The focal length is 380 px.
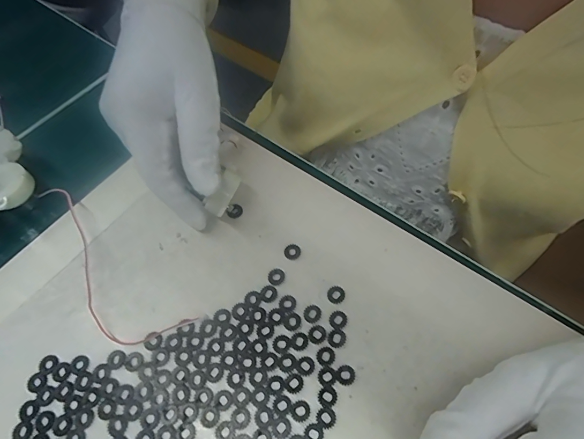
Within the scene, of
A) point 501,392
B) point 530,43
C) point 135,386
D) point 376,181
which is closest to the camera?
point 501,392

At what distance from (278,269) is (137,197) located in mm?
117

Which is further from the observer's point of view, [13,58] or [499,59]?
[13,58]

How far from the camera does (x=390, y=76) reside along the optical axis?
0.231 m

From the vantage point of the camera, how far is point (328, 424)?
0.200 meters

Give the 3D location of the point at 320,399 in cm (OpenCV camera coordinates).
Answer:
(1.5, 9.7, 20.7)

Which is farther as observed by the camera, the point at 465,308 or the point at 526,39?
the point at 465,308

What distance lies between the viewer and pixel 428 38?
21.2 cm

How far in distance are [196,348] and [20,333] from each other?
111mm

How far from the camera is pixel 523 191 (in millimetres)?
234

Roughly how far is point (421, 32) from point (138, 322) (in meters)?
0.236

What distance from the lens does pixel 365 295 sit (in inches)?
9.12

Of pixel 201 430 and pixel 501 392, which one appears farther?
pixel 201 430

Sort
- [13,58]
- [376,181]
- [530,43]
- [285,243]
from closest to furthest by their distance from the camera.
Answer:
[530,43]
[285,243]
[376,181]
[13,58]

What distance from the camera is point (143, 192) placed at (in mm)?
276

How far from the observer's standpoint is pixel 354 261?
24.3cm

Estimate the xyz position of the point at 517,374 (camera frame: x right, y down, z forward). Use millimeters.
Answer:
(104, 71, 176)

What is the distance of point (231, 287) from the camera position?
24.1 centimetres

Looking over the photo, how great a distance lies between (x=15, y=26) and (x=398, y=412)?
486 millimetres

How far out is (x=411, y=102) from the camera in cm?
23.5

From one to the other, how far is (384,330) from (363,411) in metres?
0.044

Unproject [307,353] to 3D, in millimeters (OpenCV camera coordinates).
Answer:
(9, 77, 219)

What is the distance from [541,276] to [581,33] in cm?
25.0
